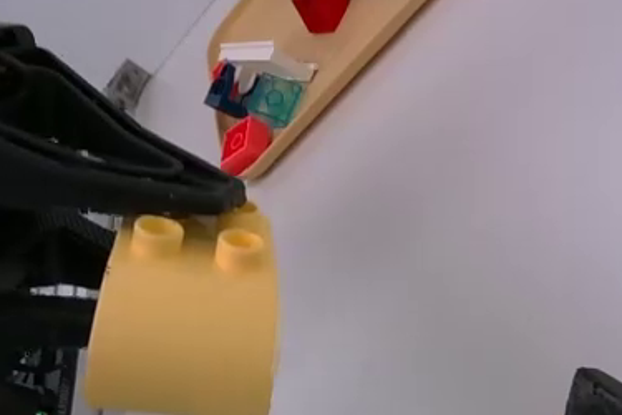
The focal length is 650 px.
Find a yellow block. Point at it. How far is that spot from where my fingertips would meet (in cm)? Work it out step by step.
Where the fingertips would meet: at (280, 408), depth ≈ 9.5 cm
Yellow block: at (183, 337), depth ≈ 11.0 cm
Ahead = object depth - fingertip depth = 11.0 - 9.5 = 1.5 cm
Right of the fingertips ≈ -1.6 cm
Down from the fingertips ≈ -0.7 cm
Distance = √(ahead² + right² + down²) = √(1.5² + (-1.6)² + (-0.7)²) = 2.3 cm
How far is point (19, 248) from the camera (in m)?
0.16
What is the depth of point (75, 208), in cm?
12.5
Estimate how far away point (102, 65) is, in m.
0.86
